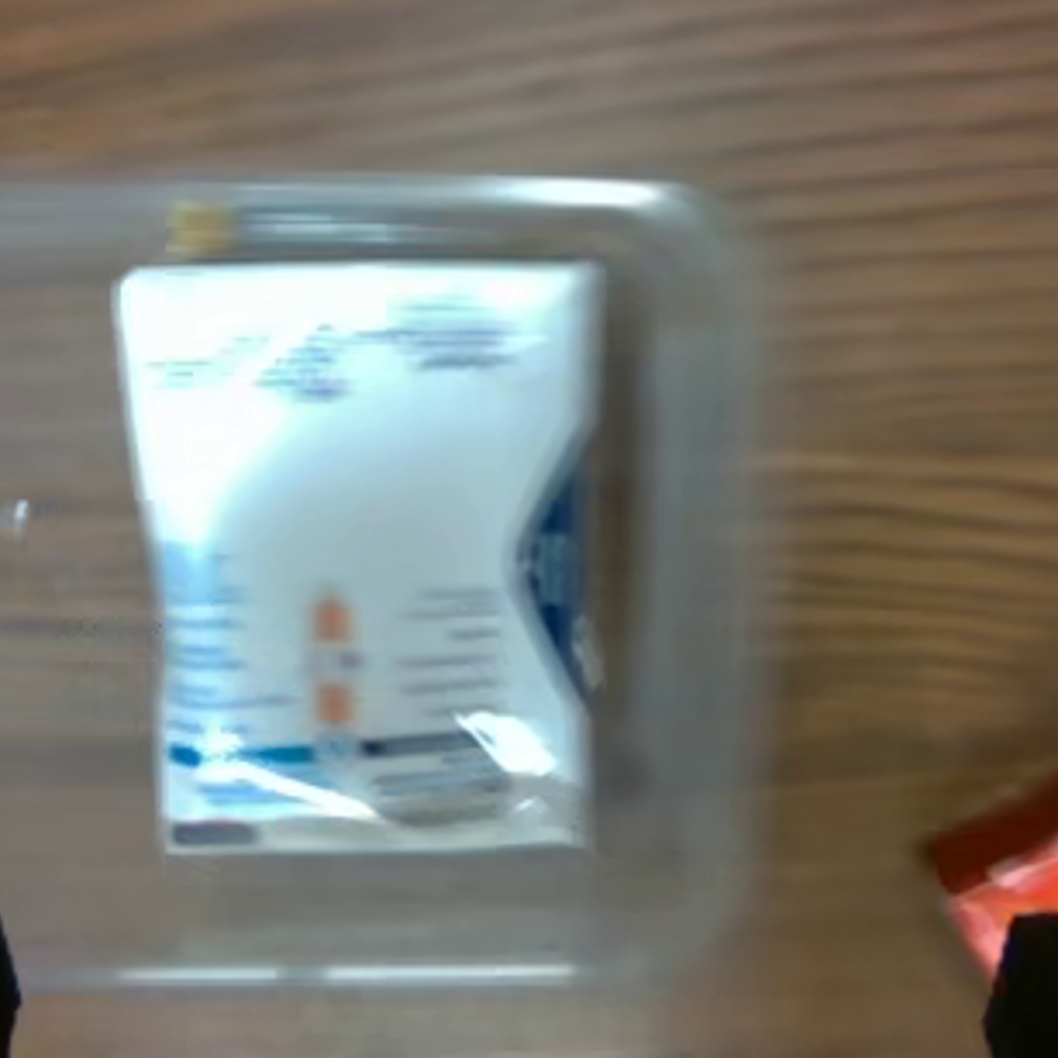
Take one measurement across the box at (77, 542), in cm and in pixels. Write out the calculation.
Actual span: about 20.9 cm
Edges: (77, 184), (77, 987)
Span in pixels = 987 - 184 = 803 px
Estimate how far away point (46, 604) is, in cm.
28.3
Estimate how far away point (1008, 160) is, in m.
0.26
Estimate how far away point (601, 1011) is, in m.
0.31
